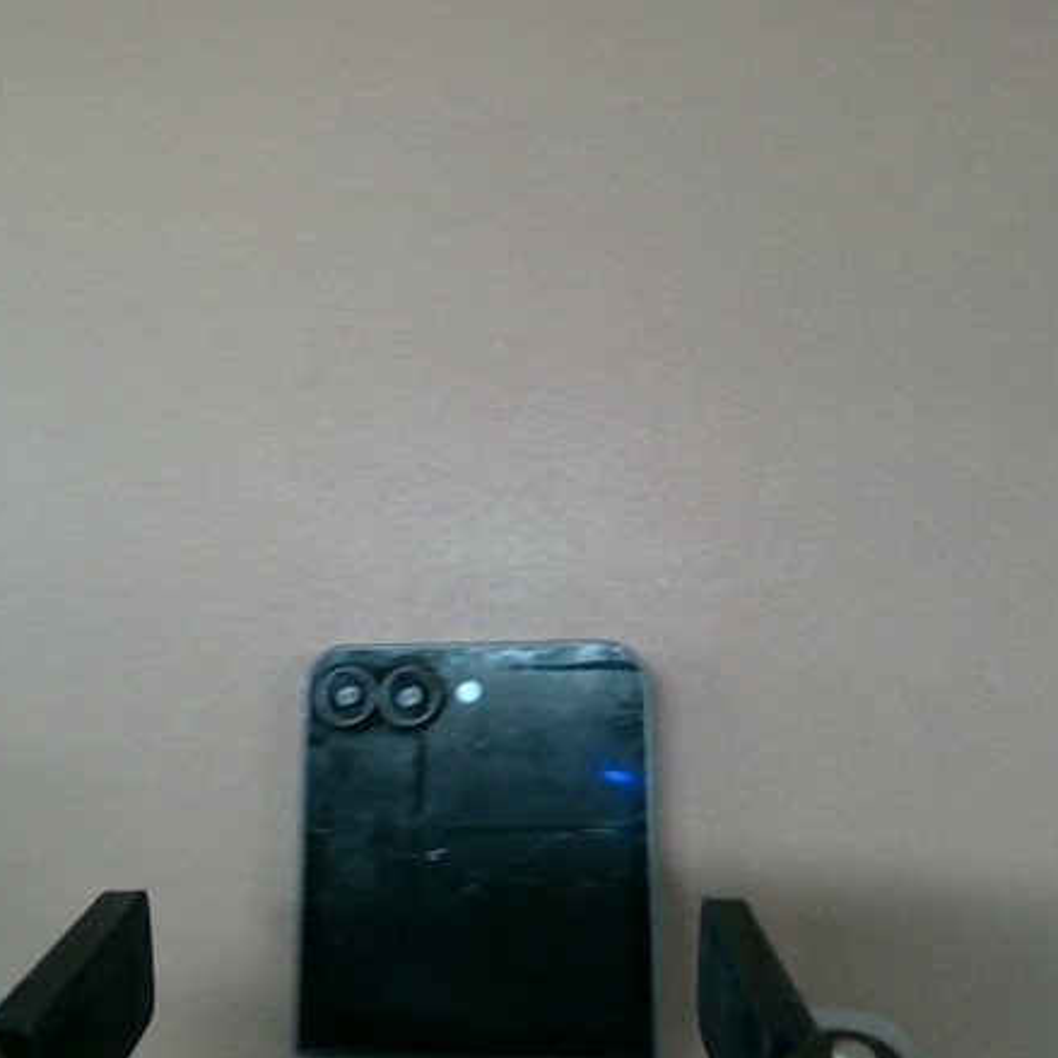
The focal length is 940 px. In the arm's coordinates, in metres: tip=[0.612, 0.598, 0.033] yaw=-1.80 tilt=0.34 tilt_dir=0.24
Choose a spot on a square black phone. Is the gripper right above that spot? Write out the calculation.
Square black phone: at (475, 868)
Where the gripper would land: (462, 899)
Gap right in the image: about 0.003 m
Gap up in the image: about 0.006 m
Image right, in the arm's axes = (cos(yaw), sin(yaw)) = (cos(-1.80), sin(-1.80)) = (-0.227, -0.974)
Image up, in the arm's axes = (-sin(yaw), cos(yaw)) = (0.974, -0.227)
Move = gap right * image right + gap up * image up = 0.003 * (-0.227, -0.974) + 0.006 * (0.974, -0.227) = (0.005, -0.004) m
Goal = tip + move = (0.612, 0.598) + (0.005, -0.004) = (0.617, 0.594) m
Distance to move = sqrt(0.005^2 + (-0.004)^2) = 0.006 m
Lined up (within 0.02 m)? 0.006 < 0.02, so yes
